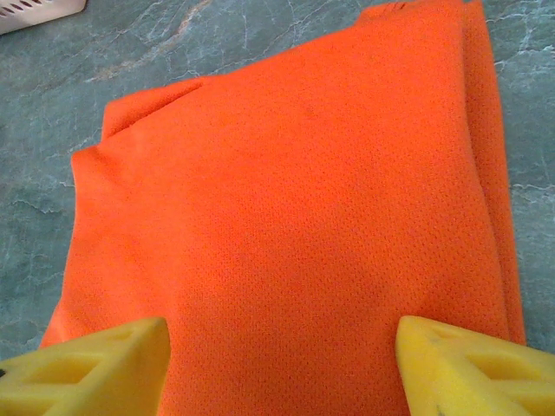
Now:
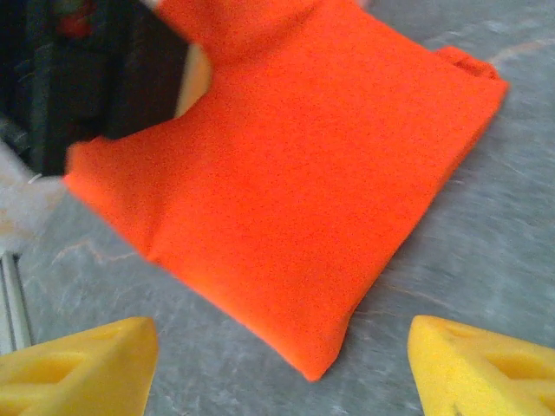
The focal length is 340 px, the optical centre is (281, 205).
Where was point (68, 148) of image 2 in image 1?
moved
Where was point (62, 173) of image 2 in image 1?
moved
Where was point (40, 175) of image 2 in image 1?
moved
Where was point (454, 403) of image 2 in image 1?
on the gripper
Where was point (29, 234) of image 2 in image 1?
out of view
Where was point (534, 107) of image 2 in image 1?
[216, 57]
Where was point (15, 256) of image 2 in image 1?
out of view
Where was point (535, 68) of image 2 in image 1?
[212, 21]
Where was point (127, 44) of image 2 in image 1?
out of view
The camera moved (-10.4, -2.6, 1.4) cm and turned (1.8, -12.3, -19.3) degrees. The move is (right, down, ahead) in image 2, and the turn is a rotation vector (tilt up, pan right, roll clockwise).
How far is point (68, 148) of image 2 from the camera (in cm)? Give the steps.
Match in image 1: it moved, so can't triangulate
Depth by eye ≈ 10.8 cm
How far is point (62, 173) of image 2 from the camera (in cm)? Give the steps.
Match in image 1: it moved, so can't triangulate
Depth by eye ≈ 11.1 cm
